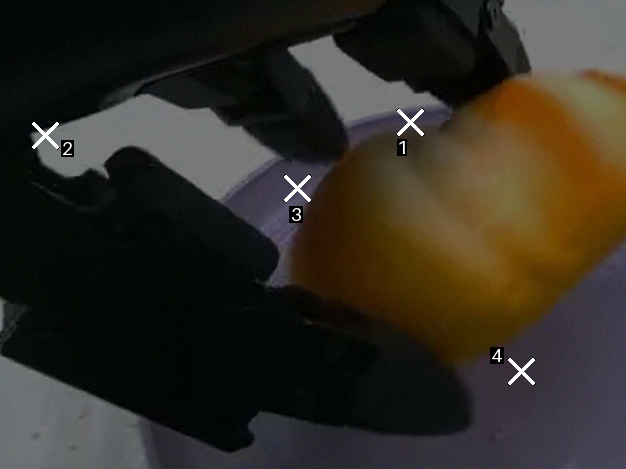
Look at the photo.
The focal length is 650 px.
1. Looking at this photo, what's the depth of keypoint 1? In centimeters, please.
I'd say 26.0 centimeters.
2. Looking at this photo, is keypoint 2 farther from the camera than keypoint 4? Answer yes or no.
yes
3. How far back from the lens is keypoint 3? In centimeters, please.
Roughly 25.7 centimeters from the viewpoint.
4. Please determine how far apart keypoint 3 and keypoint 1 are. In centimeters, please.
Estimated: 5.3 centimeters.
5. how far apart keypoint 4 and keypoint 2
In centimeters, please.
That's roughly 26.0 centimeters.
